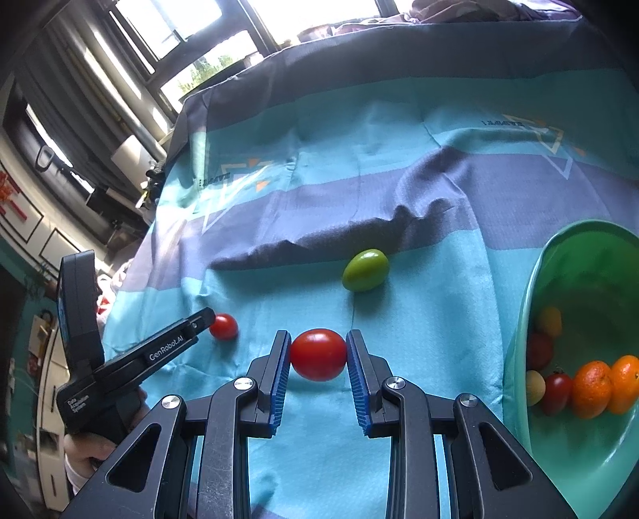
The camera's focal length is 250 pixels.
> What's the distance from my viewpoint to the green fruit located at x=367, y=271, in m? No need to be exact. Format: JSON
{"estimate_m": 0.21}
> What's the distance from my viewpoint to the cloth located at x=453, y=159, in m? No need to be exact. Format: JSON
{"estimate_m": 0.26}
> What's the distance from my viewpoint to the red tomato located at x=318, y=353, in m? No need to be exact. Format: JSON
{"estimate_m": 0.11}
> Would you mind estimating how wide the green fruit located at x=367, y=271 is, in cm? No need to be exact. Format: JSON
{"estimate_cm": 3}
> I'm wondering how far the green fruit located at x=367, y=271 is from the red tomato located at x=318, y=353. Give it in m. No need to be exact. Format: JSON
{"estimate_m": 0.12}
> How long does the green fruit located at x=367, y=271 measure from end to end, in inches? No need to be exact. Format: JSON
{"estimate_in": 2}
